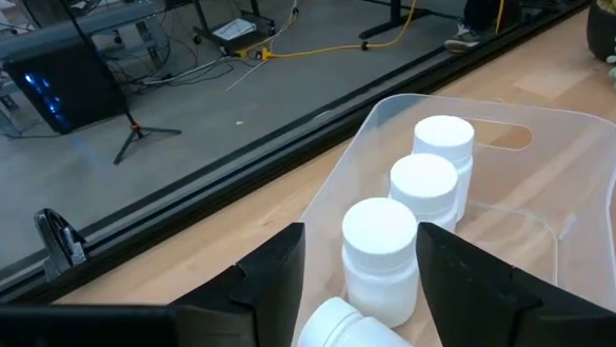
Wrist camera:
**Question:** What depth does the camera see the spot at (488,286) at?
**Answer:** ~2.5 inches

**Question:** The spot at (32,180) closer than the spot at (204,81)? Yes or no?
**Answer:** yes

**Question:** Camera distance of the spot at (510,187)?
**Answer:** ~9.9 inches

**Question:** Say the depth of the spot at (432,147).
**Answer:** ~8.2 inches

